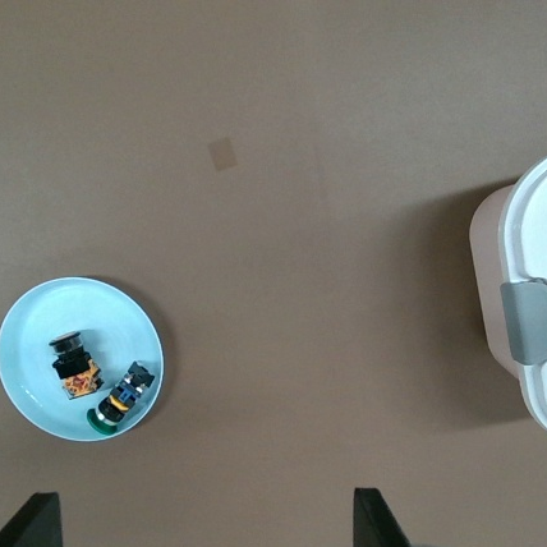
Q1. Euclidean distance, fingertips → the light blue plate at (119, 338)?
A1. 0.405 meters

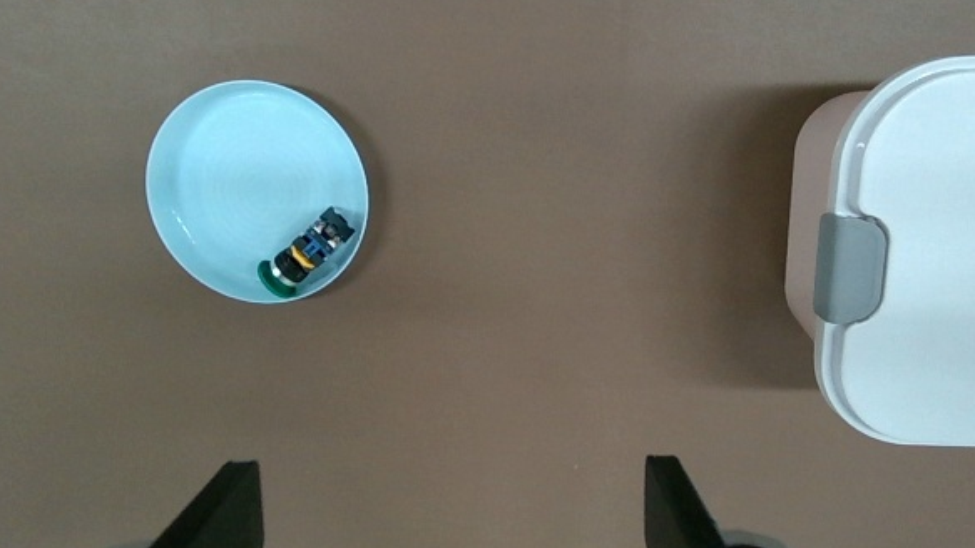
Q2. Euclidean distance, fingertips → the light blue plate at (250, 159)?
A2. 0.437 meters

